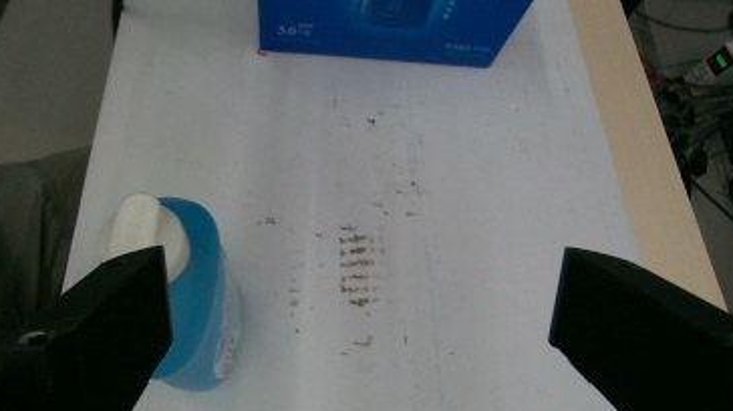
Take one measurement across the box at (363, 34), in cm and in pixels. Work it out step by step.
True size ≈ 24.2 cm
Edges: (260, 34), (510, 34)
Apparent size = 510 − 260 = 250 px
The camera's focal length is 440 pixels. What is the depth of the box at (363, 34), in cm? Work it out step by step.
Distance from the camera = focal length × true size / apparent size = 440 × 24.2 / 250 = 42.6 cm
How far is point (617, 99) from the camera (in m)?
0.479
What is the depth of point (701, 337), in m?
0.065
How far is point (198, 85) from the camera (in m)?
0.426
